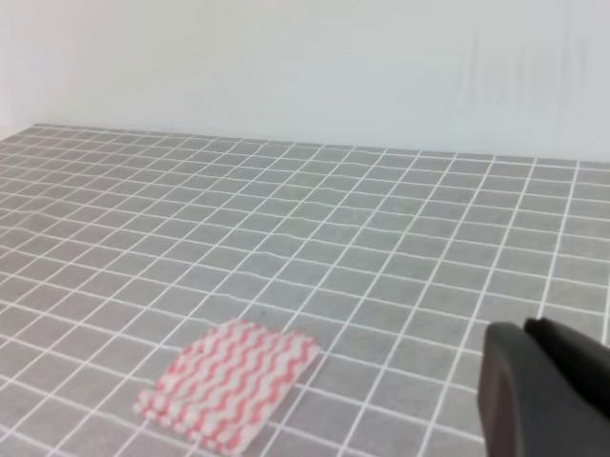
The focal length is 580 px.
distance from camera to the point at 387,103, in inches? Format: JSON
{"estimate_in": 27.3}

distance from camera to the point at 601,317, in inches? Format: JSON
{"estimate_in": 17.7}

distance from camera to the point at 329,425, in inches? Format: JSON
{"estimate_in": 14.9}

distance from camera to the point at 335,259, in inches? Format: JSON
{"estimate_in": 21.6}

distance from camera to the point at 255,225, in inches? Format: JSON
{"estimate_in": 24.4}

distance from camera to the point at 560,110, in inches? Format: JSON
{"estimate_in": 24.2}

